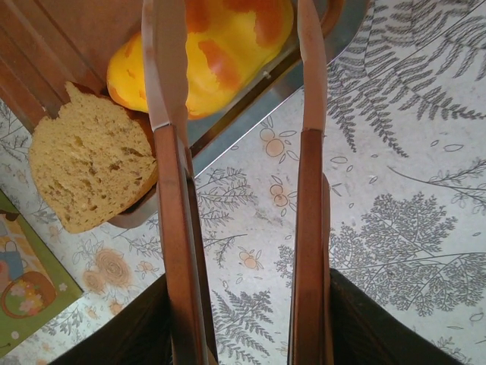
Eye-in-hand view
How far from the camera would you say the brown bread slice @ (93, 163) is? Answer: I'd estimate 21.5 cm.
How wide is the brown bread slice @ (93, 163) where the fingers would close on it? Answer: Probably around 9.4 cm.
